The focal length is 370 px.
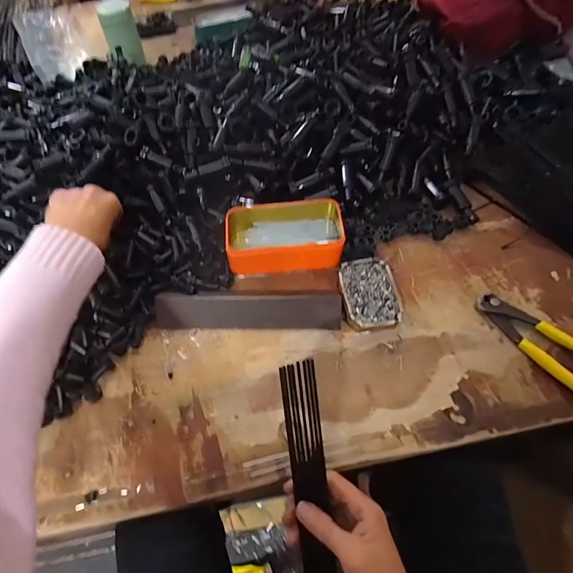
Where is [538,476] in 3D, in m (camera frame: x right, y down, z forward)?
(0.552, 0.424, 0.876)

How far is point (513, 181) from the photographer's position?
0.53m

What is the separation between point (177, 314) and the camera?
42.4 centimetres

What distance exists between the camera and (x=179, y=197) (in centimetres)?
50.0

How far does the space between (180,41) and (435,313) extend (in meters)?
0.76

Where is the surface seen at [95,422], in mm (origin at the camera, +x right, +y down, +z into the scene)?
(-206, 146, 368)

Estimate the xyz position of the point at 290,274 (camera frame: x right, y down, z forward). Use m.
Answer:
(0.003, -0.015, 0.475)

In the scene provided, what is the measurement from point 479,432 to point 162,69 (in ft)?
2.43

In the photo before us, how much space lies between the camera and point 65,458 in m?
0.35

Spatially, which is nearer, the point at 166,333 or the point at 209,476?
the point at 209,476

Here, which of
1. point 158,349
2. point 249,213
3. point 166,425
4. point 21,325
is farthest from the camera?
point 249,213

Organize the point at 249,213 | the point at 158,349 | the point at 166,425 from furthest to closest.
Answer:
the point at 249,213
the point at 158,349
the point at 166,425

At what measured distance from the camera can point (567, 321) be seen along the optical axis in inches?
17.16

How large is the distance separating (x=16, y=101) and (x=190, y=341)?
21.49 inches

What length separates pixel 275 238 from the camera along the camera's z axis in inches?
19.74

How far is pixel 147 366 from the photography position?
40.3cm

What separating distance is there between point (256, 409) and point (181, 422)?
0.08m

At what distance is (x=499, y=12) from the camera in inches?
22.61

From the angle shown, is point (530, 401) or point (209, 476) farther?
point (530, 401)

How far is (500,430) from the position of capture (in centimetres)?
37.5

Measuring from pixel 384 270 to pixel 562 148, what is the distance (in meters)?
0.30

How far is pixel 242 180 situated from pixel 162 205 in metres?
0.12

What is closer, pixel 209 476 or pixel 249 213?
pixel 209 476
